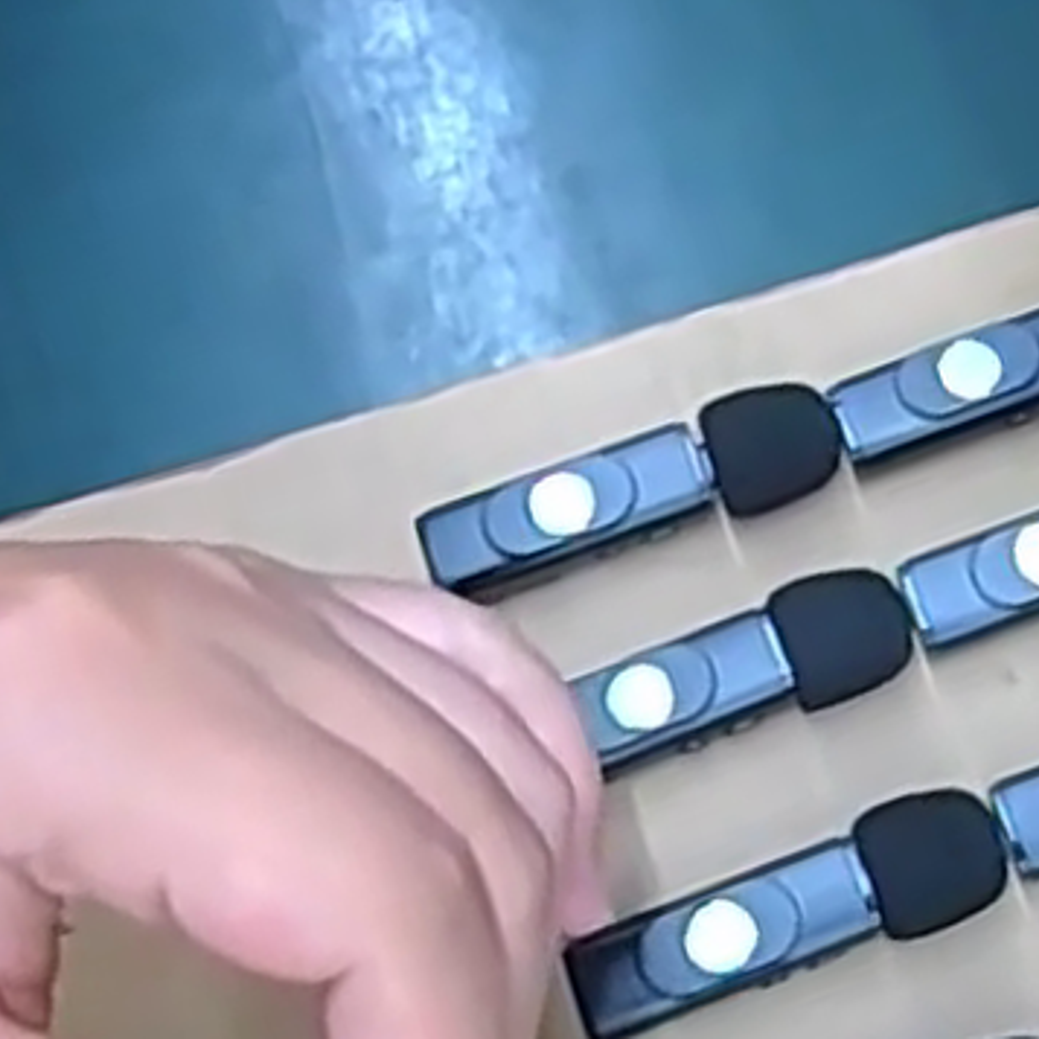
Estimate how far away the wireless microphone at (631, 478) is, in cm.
29.5
